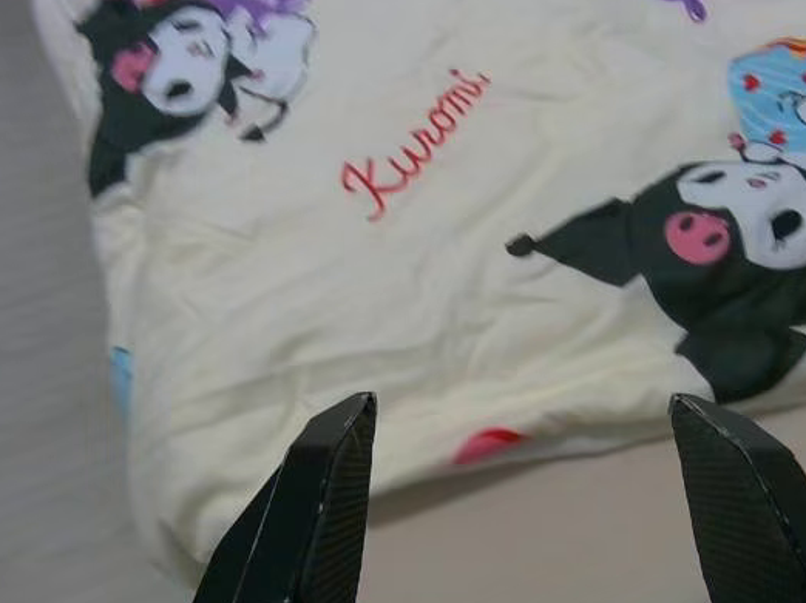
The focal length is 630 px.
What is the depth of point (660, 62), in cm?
46.8
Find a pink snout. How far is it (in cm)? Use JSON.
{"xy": [700, 239], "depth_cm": 39.5}
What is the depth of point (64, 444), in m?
0.863
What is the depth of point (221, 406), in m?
0.382
